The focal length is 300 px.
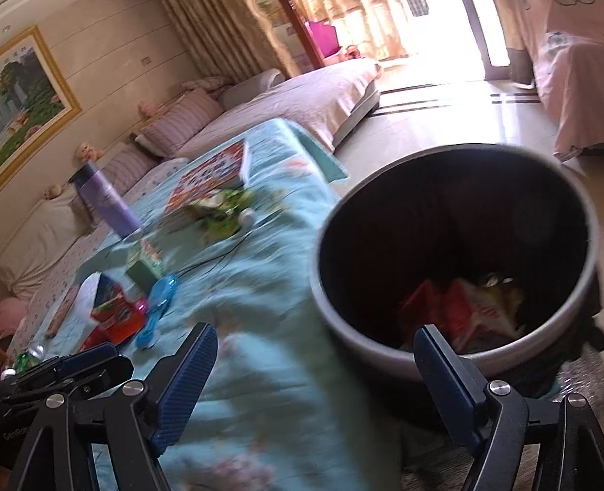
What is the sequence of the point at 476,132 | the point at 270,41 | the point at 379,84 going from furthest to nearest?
the point at 379,84 > the point at 270,41 > the point at 476,132

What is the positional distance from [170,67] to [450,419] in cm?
330.2

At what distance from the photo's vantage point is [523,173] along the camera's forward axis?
0.630 feet

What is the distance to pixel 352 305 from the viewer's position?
0.770 feet

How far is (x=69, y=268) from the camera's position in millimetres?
1441

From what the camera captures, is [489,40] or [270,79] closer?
[489,40]

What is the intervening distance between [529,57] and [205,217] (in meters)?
1.936

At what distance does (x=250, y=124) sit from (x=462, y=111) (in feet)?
3.862

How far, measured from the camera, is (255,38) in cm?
211.3

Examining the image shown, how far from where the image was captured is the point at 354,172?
4.565ft

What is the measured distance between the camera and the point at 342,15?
9.305 feet

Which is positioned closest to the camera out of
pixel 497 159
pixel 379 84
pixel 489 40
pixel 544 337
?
pixel 544 337

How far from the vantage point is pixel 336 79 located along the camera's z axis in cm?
154.5

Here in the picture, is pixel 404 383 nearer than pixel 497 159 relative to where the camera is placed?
Yes

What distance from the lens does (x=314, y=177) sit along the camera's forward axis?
1.317 ft

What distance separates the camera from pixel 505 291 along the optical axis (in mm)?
248

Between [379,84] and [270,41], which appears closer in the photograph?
[270,41]

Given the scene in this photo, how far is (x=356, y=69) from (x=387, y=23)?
6.058 ft

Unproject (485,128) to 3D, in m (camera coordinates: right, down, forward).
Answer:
(0.896, -0.578, 1.206)

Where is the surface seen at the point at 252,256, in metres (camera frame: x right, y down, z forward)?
(-0.050, 0.011, 0.304)

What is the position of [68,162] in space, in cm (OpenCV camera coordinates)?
(-194.2, -68.4, 188.1)

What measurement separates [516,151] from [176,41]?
3346 mm

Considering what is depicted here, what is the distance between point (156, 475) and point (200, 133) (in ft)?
8.060
